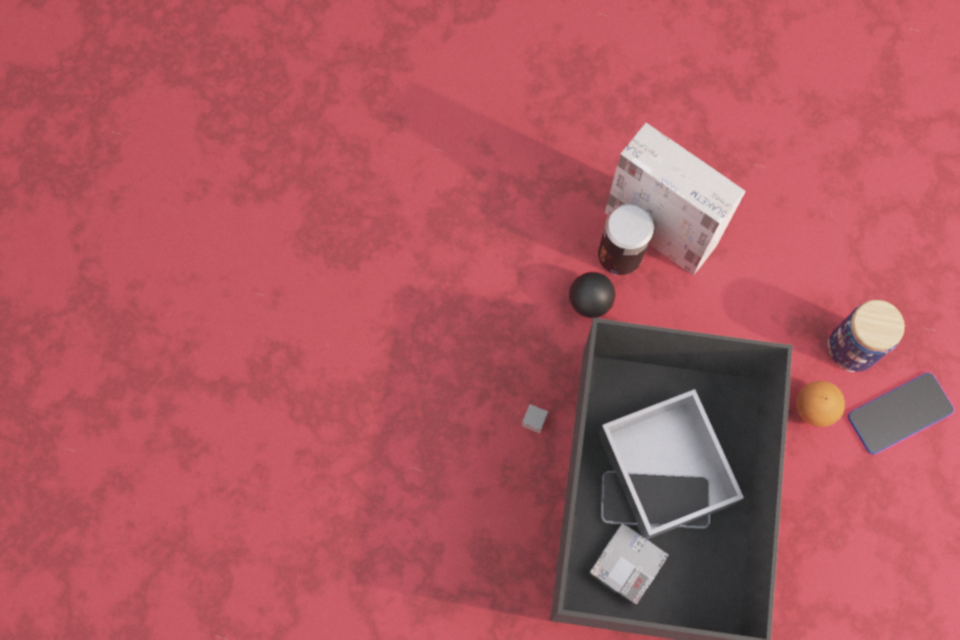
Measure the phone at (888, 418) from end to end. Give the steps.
Actual size ≈ 14.2 cm
Endpoints: (857, 435), (943, 390)
Size in the image = √((943 - 857)² + (435 - 390)²) = 97 px
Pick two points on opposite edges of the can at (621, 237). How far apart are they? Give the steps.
Actual size ≈ 6.3 cm
Endpoints: (603, 231), (646, 247)
Size in the image = √((646 - 603)² + (247 - 231)²) = 46 px
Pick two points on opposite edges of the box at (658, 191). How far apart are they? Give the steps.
Actual size ≈ 16.8 cm
Endpoints: (618, 163), (721, 234)
Size in the image = √((721 - 618)² + (234 - 163)²) = 125 px
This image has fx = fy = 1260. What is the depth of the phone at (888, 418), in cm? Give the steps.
Distance from the camera = focal length · actual size / size in the image = 1260 · 14.2 / 97 = 184.5 cm
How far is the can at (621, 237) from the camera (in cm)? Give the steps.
Distance from the camera = focal length · actual size / size in the image = 1260 · 6.3 / 46 = 172.6 cm
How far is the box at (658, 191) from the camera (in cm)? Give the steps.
Distance from the camera = focal length · actual size / size in the image = 1260 · 16.8 / 125 = 169.3 cm
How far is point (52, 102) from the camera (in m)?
1.909
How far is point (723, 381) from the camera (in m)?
1.783
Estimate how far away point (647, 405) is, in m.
1.773
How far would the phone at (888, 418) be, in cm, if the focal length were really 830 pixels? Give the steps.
Distance from the camera = focal length · actual size / size in the image = 830 · 14.2 / 97 = 121.5 cm
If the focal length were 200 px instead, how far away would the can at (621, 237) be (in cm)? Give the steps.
Distance from the camera = focal length · actual size / size in the image = 200 · 6.3 / 46 = 27.4 cm
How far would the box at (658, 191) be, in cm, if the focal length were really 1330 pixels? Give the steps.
Distance from the camera = focal length · actual size / size in the image = 1330 · 16.8 / 125 = 178.8 cm
